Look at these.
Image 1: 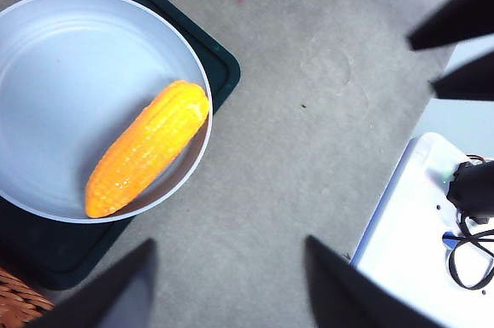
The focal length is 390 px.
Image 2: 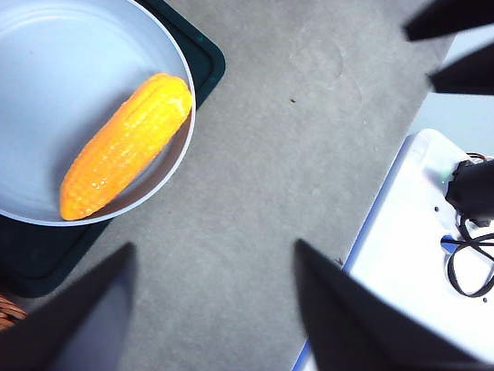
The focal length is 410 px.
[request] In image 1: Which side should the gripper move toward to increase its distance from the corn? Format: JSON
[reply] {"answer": "right"}
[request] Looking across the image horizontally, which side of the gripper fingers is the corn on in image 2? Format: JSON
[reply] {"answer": "left"}
